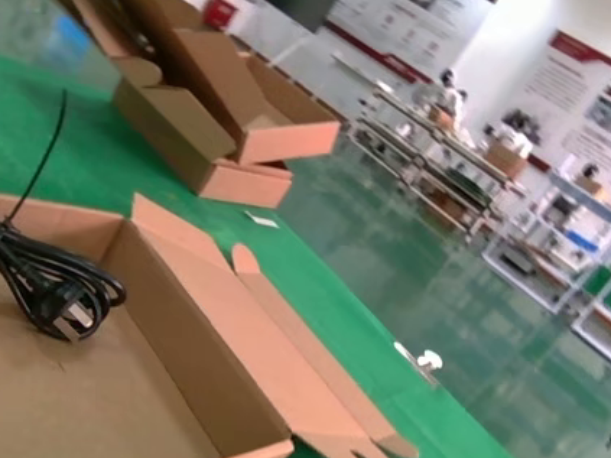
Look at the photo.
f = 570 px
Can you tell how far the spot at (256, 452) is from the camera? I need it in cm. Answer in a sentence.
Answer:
The range from the camera to the spot at (256, 452) is 30.9 cm.
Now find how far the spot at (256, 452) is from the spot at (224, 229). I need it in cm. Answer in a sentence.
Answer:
A string stretched from the spot at (224, 229) to the spot at (256, 452) would measure 40.7 cm.
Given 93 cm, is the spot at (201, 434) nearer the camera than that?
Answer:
Yes.
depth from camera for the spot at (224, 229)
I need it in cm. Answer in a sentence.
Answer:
The spot at (224, 229) appears at a camera distance of 69.1 cm.
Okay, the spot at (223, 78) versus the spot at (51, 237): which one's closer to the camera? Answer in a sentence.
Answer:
Between the spot at (223, 78) and the spot at (51, 237), the one more in the foreground is the spot at (51, 237).
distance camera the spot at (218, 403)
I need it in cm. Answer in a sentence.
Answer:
The estimated depth of the spot at (218, 403) from the camera is 37.6 cm.
